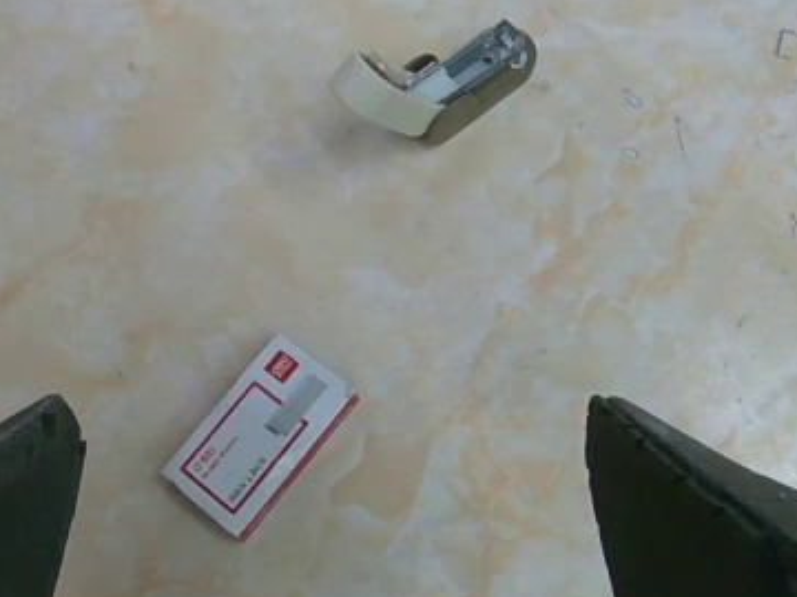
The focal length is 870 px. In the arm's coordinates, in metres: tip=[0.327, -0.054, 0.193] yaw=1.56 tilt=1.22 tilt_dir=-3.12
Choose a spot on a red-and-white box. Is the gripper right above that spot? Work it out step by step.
Red-and-white box: at (284, 407)
Where the gripper would land: (394, 528)
Error right in the picture ≈ -0.038 m
Error up in the picture ≈ 0.043 m
Picture right, in the arm's axes = (cos(yaw), sin(yaw)) = (cos(1.56), sin(1.56)) = (0.011, 1.000)
Picture up, in the arm's axes = (-sin(yaw), cos(yaw)) = (-1.000, 0.011)
Move = error right × picture right + error up × picture up = -0.038 × (0.011, 1.000) + 0.043 × (-1.000, 0.011) = (-0.043, -0.038) m
New position = tip + move = (0.327, -0.054) + (-0.043, -0.038) = (0.284, -0.092) m
Distance to move = √((-0.043)² + (-0.038)²) = 0.057 m
Lined up (within 0.02 m)? 0.057 ≥ 0.02, so no
